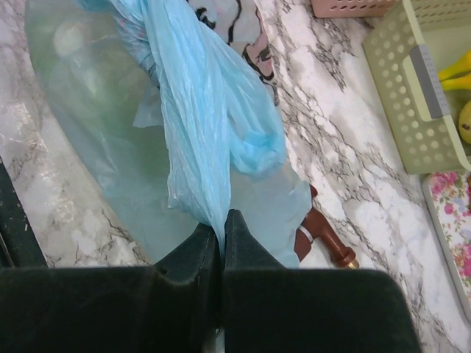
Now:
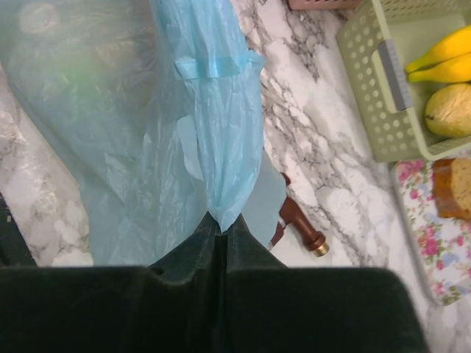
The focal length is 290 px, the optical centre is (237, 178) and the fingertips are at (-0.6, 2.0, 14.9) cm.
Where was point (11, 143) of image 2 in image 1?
[32, 149]
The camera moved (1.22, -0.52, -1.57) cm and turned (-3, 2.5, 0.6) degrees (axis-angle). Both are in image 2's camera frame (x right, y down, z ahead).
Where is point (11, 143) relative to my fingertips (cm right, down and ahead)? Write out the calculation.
In image 1: (32, 149)
Lens distortion: small
Without the rotation = (32, 149) rotated by (3, -2.5, -0.6) degrees = (11, 135)
Disparity in y = 135 - 143 = -8 px, too small to triangulate
Depth by eye ≈ 27.6 cm
Right of the camera ≈ -21.9 cm
Down from the camera ≈ -3.4 cm
Offset = (right, down, depth) - fingertips = (-21.9, -3.4, 27.6) - (-0.6, 2.0, 14.9) = (-21.3, -5.4, 12.7) cm
Is that point where the fingertips would close? no
